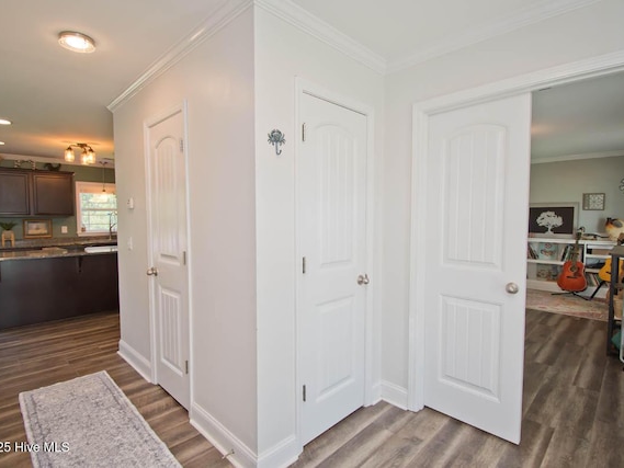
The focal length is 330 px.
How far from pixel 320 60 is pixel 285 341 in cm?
162

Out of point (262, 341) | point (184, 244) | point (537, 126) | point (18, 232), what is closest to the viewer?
point (262, 341)

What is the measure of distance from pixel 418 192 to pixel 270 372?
146 cm

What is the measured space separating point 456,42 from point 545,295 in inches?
209

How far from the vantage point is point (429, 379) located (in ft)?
7.57

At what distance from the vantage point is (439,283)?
7.31 feet

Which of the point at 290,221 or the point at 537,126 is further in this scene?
the point at 537,126

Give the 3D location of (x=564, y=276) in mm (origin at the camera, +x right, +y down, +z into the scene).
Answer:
(4233, 717, 5474)

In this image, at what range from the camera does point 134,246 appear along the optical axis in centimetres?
305

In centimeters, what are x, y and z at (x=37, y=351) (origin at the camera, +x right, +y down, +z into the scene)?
(-278, 119, 346)

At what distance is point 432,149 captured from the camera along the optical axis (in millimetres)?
2201

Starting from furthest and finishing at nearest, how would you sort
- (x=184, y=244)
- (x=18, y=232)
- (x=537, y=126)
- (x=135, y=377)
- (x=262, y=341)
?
(x=18, y=232), (x=537, y=126), (x=135, y=377), (x=184, y=244), (x=262, y=341)

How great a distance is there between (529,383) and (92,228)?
7519 millimetres

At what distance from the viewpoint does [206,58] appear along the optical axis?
1984 millimetres

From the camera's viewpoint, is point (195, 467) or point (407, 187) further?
point (407, 187)

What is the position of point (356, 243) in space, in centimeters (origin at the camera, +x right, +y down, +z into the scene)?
(31, 7, 227)

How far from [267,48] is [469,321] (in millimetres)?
1986

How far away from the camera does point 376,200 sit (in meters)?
2.39

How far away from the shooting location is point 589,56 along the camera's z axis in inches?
62.7

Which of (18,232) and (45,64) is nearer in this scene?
(45,64)

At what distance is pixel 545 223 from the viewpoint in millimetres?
5981

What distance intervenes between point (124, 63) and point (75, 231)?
17.8ft

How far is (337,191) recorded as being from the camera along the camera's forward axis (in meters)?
2.11
